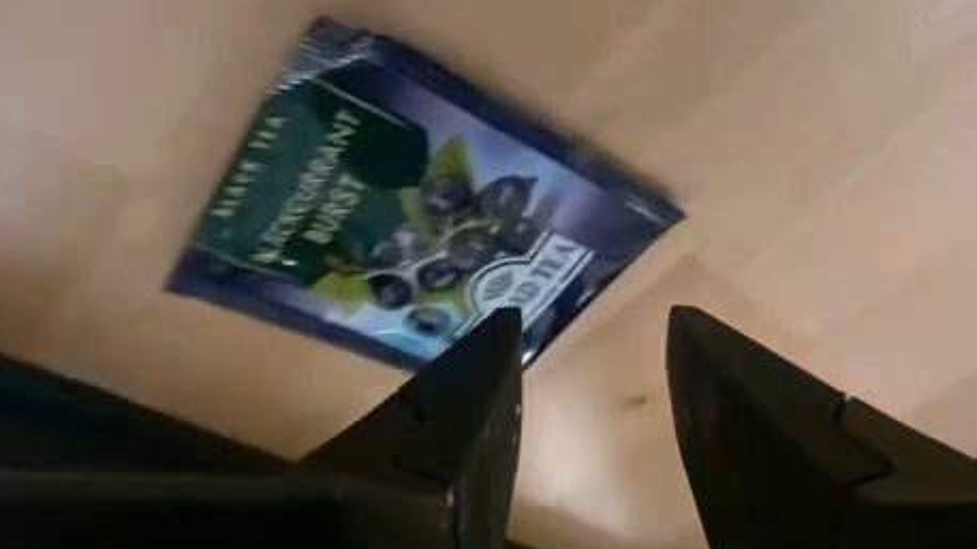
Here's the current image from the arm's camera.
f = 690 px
Q: What gripper opening do I need for the dark purple tea sachet @ 411,214? Answer in mm. Tell me briefly.
A: The span of the dark purple tea sachet @ 411,214 from edge to edge is 75 mm.
Q: Depth of the dark purple tea sachet @ 411,214 from the viewer? Answer in mm. Tell me briefly.
A: Looking through the camera, the dark purple tea sachet @ 411,214 is about 128 mm away.
